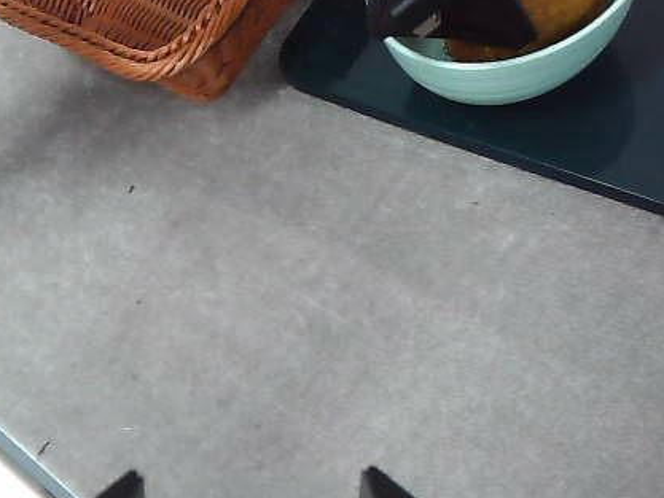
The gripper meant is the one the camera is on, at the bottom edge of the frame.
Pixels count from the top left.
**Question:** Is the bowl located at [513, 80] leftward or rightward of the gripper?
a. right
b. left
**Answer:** a.

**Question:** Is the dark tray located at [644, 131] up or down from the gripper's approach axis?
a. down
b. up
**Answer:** b.

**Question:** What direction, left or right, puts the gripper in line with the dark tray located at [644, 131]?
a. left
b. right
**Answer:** b.

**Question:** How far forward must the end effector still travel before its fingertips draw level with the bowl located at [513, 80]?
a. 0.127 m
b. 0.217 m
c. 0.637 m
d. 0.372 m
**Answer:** b.

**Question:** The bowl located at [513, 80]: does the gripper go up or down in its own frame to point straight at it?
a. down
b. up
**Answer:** b.

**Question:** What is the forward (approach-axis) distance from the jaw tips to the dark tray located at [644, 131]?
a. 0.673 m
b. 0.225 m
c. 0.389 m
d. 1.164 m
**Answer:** b.

